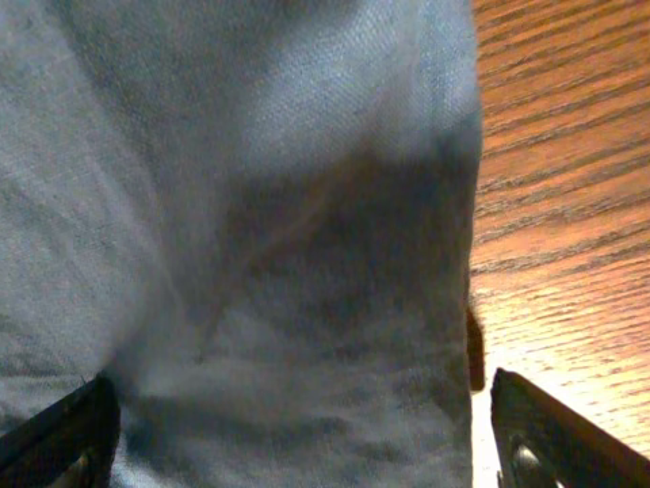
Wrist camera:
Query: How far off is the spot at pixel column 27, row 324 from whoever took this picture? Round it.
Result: 4 inches
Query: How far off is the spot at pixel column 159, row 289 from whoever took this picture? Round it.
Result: 4 inches
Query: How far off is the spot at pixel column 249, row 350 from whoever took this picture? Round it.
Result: 4 inches
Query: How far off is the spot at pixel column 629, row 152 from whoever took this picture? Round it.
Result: 4 inches
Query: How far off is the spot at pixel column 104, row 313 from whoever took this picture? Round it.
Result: 4 inches
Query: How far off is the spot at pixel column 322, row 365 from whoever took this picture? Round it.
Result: 4 inches
